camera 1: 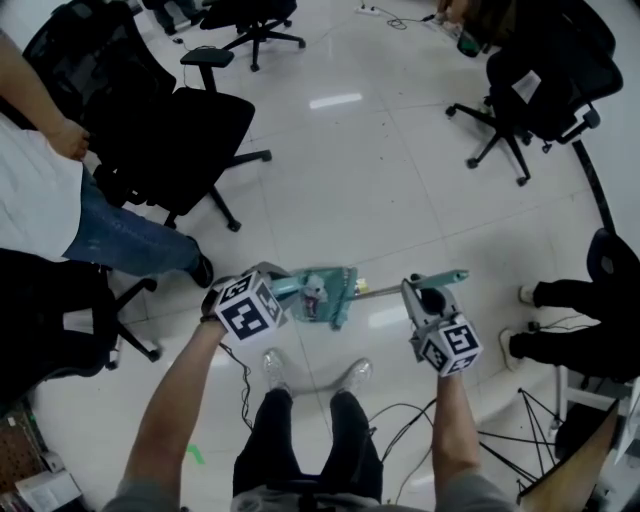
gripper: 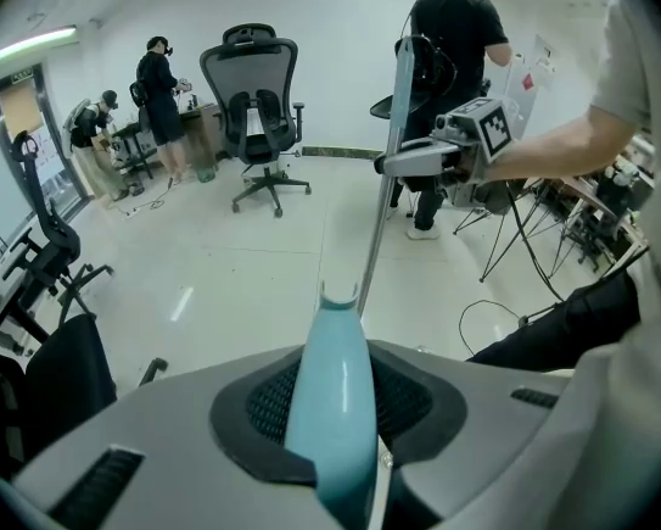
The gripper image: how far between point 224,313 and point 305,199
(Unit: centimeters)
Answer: about 105.0 centimetres
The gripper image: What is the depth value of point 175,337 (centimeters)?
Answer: about 71.5 centimetres
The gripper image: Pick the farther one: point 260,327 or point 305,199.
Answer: point 305,199
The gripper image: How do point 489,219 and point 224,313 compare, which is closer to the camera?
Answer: point 224,313
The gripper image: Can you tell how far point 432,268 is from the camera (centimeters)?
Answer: about 102.7 centimetres
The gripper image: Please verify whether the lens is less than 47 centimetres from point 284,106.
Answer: no
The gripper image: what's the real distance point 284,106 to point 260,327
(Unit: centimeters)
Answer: about 124.2 centimetres
